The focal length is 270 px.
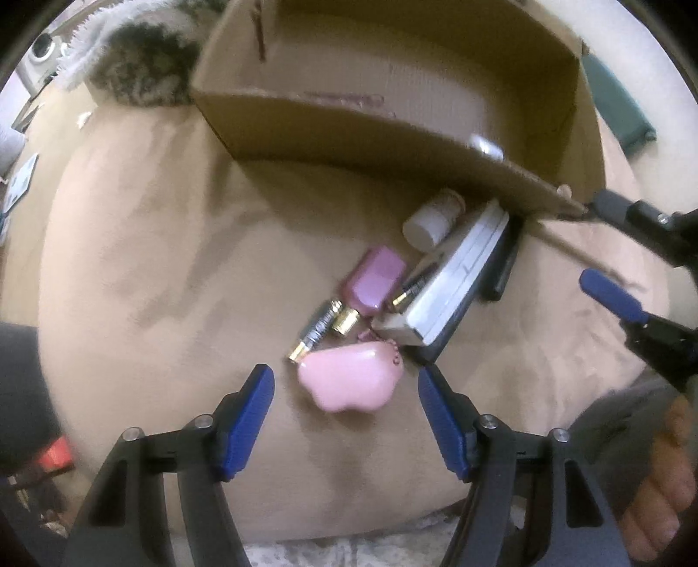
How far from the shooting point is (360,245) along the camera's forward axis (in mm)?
164

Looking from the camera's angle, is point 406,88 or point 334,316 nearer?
point 334,316

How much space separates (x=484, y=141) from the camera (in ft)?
0.60

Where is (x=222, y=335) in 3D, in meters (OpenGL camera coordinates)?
(-0.069, -0.021, -0.137)

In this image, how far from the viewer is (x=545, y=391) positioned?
17.8 centimetres

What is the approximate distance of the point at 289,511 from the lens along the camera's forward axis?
12.3 cm

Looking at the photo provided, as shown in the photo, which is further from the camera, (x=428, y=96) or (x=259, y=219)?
(x=428, y=96)

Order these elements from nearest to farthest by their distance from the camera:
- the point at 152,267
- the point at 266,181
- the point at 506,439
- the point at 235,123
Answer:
the point at 506,439 → the point at 235,123 → the point at 152,267 → the point at 266,181

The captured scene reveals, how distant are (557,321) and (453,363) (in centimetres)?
13.4

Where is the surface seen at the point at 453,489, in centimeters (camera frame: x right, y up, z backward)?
(7.8, -14.0, -14.7)

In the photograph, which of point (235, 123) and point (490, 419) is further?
point (235, 123)

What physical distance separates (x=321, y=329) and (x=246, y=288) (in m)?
0.05

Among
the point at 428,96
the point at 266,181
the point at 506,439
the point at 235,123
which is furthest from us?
the point at 428,96

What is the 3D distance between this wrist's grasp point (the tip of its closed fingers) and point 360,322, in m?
0.03

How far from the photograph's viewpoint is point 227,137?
119mm

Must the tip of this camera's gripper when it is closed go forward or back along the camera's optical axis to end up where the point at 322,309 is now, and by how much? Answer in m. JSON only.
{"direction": "forward", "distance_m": 0.021}

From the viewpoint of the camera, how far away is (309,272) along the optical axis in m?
0.15

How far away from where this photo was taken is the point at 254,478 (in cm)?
12.4

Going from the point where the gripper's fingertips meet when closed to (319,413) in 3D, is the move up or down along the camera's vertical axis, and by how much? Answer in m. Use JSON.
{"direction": "down", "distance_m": 0.030}

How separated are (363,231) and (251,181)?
0.08 metres

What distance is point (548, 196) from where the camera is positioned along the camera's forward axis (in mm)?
125

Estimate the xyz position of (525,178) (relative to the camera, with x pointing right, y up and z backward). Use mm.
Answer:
(97, 64, -111)

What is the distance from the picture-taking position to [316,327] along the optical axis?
147 mm

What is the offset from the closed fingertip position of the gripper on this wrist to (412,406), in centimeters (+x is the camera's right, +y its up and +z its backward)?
(4.1, -3.3, -2.2)

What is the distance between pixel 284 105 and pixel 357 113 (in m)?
0.03

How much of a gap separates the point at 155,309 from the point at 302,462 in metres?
0.12

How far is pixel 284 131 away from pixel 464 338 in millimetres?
167
